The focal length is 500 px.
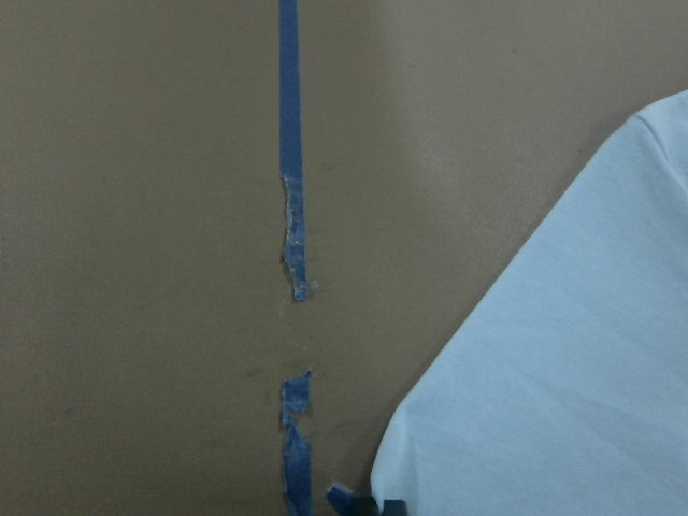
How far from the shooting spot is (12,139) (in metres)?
0.226

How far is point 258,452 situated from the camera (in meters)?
0.167

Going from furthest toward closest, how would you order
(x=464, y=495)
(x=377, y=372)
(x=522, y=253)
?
(x=522, y=253) → (x=377, y=372) → (x=464, y=495)

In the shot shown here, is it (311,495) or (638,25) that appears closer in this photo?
(311,495)

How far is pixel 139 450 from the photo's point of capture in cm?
16.5

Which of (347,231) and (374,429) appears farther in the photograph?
(347,231)

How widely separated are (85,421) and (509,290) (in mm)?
162

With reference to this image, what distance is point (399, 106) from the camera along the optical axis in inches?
9.70

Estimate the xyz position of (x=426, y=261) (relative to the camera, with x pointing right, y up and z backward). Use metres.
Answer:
(0.033, 0.000, -0.205)

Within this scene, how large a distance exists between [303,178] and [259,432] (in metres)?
0.109

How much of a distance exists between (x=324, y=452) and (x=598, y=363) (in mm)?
106

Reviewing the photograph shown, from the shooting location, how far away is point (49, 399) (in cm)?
17.2

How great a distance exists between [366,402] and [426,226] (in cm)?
8.0

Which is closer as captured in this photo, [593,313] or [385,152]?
[593,313]

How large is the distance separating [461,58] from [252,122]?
0.118 metres

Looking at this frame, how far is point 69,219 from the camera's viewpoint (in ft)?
0.679

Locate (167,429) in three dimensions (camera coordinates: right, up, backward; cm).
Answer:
(-6.0, -5.7, -16.9)

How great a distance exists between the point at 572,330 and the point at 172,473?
0.152 meters

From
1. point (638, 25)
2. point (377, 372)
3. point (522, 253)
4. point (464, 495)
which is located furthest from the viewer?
point (638, 25)

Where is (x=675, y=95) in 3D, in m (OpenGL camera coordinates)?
(0.170, 0.085, -0.255)

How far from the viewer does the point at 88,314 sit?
0.187 metres

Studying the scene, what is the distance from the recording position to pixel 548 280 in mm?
203

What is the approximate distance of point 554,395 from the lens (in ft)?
0.588
